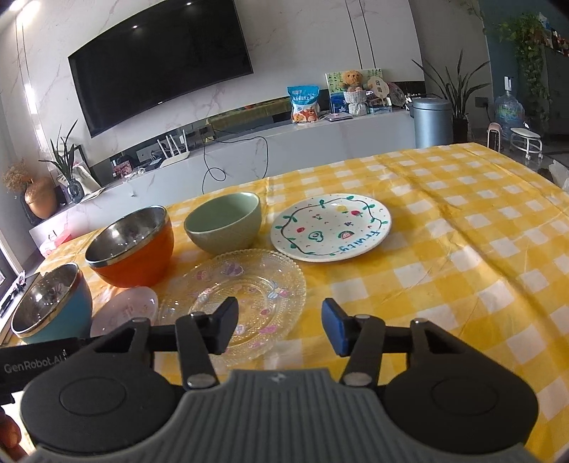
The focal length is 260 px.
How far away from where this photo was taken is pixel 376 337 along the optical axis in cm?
7.6

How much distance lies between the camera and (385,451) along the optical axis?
0.109 ft

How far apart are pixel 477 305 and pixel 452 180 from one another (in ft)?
0.824

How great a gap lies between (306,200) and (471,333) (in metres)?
0.258

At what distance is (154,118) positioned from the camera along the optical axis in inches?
56.30

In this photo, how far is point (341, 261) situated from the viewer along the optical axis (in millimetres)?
256

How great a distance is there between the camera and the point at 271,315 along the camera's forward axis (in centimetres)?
21.8

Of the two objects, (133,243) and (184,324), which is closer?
(184,324)

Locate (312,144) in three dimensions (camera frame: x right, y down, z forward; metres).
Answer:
(0.173, -0.519, 1.375)

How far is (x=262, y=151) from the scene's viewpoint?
1379 millimetres

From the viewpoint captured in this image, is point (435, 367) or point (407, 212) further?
point (407, 212)

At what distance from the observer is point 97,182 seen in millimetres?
1512

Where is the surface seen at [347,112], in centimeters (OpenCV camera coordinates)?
(40.7, -77.3, 145.1)

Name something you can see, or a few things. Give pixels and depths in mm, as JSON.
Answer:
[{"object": "grey bin", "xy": [431, 120], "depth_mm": 1122}, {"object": "white TV bench", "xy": [284, 139], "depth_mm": 1356}, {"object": "painted plate", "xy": [330, 226], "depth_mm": 302}]

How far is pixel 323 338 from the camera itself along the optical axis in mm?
189

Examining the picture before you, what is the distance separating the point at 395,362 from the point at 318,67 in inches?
64.17

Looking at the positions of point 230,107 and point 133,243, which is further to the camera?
point 230,107

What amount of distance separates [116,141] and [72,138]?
1.288ft
